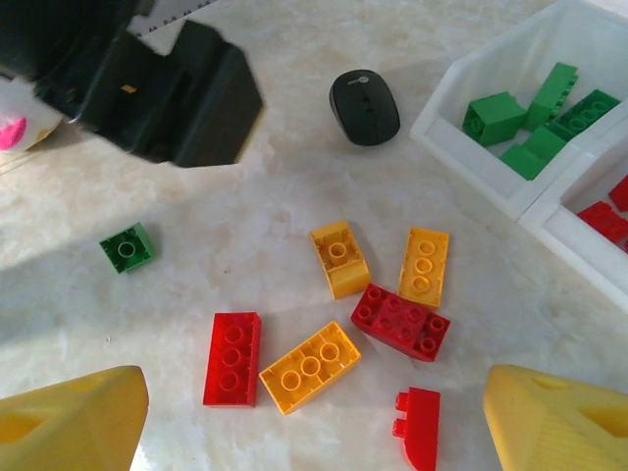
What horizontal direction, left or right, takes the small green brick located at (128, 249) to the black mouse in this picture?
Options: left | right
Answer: right
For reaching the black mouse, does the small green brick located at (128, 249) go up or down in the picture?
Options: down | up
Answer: up
